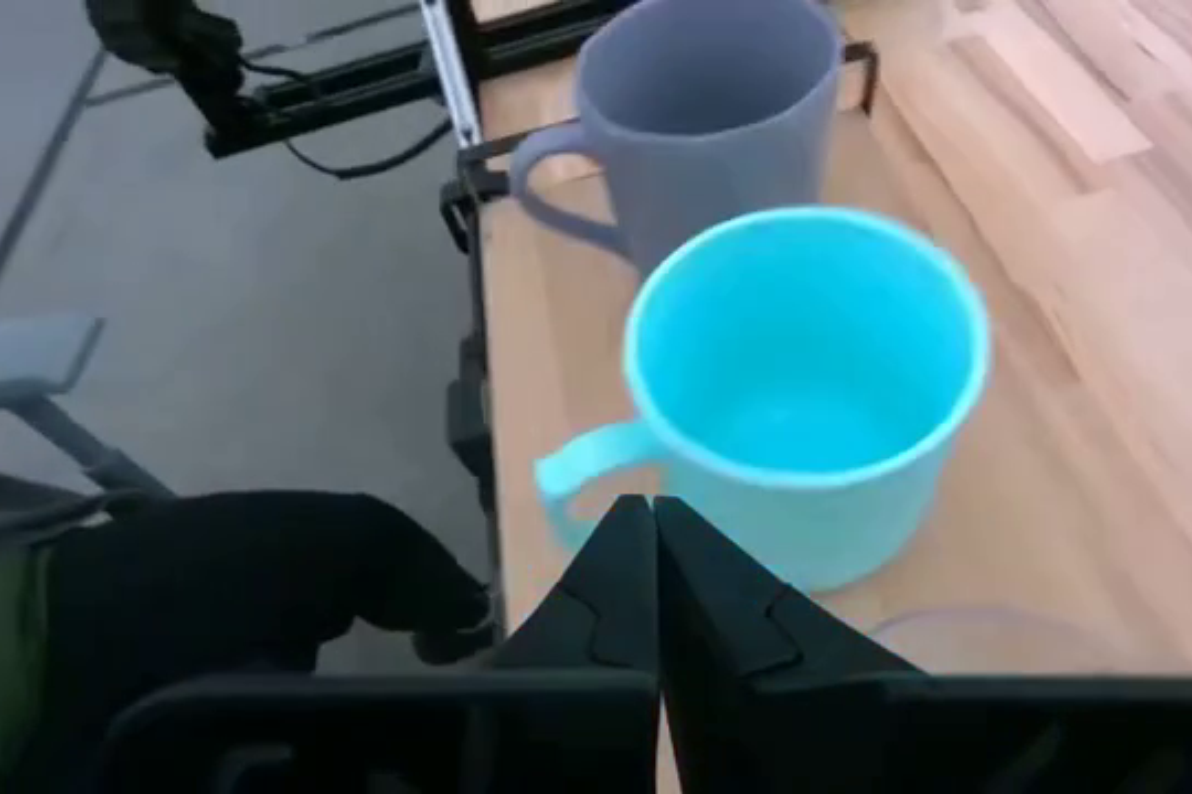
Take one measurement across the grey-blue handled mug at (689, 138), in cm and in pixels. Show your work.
True span ≈ 10.1 cm
Opposite edges: (530, 138), (828, 138)
Span in pixels = 828 − 530 = 298 px
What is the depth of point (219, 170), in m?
2.299
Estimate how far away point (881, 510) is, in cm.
17.5
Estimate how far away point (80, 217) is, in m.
2.320
